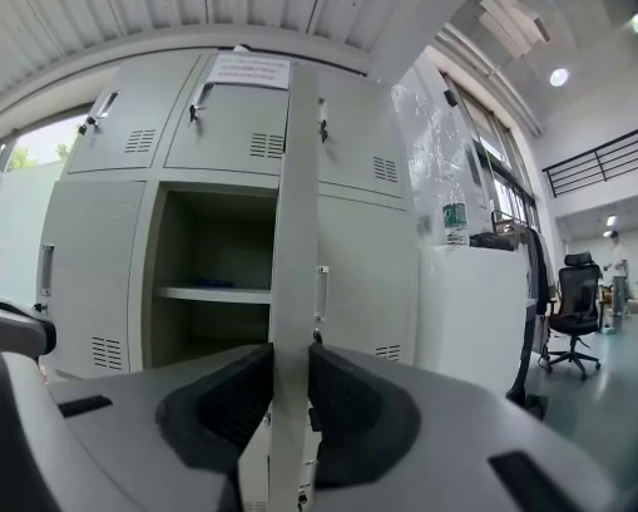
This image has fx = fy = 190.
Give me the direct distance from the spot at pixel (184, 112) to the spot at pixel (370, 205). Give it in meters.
around 0.479m

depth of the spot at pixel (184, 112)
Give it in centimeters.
around 30.1cm

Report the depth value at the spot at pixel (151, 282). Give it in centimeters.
around 27.1cm

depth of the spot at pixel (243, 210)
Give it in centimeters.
around 47.9cm

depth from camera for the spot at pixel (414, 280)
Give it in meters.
around 0.435m

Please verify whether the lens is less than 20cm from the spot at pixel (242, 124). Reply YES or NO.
NO

